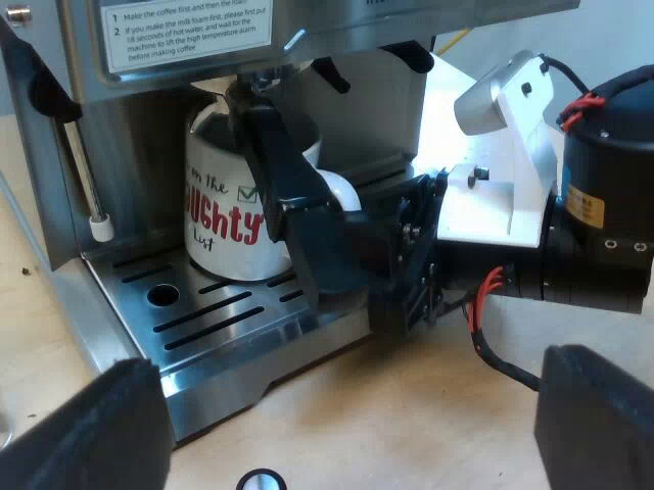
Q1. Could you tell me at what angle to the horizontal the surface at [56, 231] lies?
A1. approx. 86 degrees

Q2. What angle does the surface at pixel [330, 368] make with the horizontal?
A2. approx. 0 degrees

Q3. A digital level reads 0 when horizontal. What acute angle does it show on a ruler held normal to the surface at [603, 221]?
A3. approx. 6 degrees

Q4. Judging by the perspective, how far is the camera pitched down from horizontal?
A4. approx. 41 degrees

